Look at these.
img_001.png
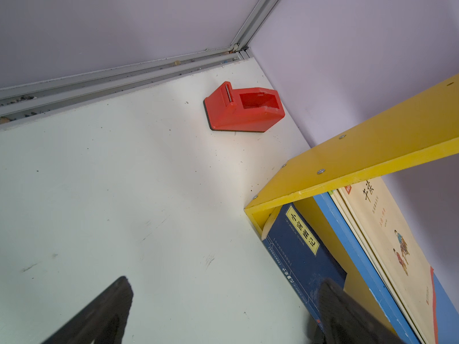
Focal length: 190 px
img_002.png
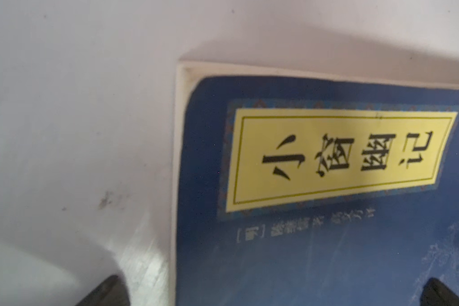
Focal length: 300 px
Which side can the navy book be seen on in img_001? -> right
